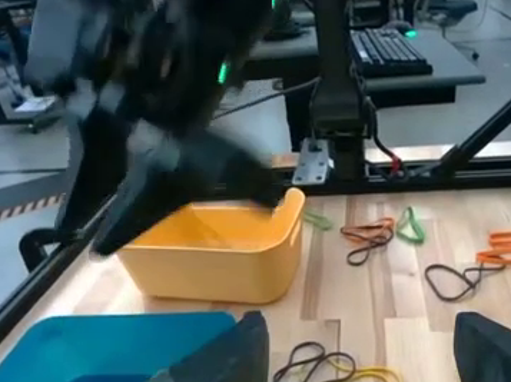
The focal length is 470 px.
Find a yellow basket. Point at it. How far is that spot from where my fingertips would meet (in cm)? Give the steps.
Where the fingertips would meet: pixel (364, 331), depth ≈ 11.0 cm
Yellow basket: pixel (221, 252), depth ≈ 45.5 cm
Forward = object depth − fingertip depth = 45.5 − 11.0 = 34.5 cm
Right of the fingertips ≈ -10.9 cm
Down from the fingertips ≈ -1.7 cm
Distance = √(forward² + right² + down²) = √(34.5² + (-10.9)² + (-1.7)²) = 36.2 cm
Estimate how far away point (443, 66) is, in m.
1.06
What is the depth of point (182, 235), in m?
0.61
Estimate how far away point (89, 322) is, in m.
0.41
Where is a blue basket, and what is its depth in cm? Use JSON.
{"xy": [83, 358], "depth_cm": 42.6}
